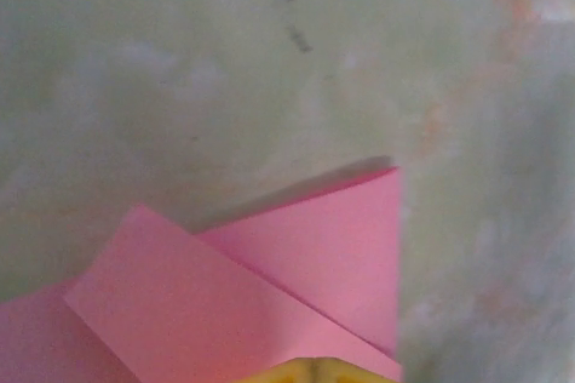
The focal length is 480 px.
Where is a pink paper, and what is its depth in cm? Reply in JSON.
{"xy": [328, 247], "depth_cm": 11.3}
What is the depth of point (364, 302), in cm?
12.7
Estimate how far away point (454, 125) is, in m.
0.14
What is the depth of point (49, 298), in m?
0.07
